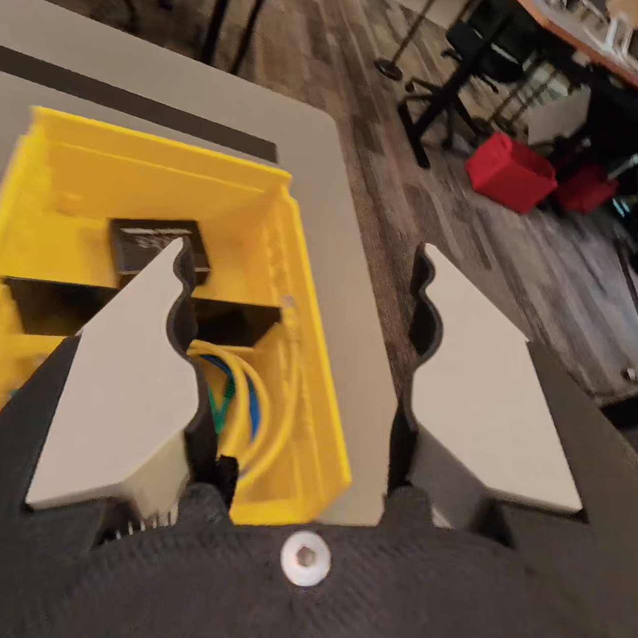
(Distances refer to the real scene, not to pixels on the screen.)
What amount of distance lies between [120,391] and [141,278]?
1.55 inches

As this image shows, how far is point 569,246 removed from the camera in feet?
8.744

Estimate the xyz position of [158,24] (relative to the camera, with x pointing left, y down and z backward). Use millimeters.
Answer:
(787, -1450, -1816)

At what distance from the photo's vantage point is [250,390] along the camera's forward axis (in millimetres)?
327

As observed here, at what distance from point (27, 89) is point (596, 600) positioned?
1.916 feet

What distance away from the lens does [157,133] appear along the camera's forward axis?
0.472m

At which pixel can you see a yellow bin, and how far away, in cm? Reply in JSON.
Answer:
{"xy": [155, 175], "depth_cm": 35.0}

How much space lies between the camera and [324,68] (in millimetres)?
2400

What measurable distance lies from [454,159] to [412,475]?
2836 millimetres

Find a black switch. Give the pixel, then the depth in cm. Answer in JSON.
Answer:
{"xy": [145, 240], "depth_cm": 35.3}

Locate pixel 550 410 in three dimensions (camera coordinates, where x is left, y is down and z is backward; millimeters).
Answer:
(-42, 16, -77)

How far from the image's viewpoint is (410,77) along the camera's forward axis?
3022mm

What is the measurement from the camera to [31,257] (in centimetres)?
30.9

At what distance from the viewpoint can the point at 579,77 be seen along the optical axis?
1.858 m

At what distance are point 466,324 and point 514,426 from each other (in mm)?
28

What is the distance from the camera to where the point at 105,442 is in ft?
0.223
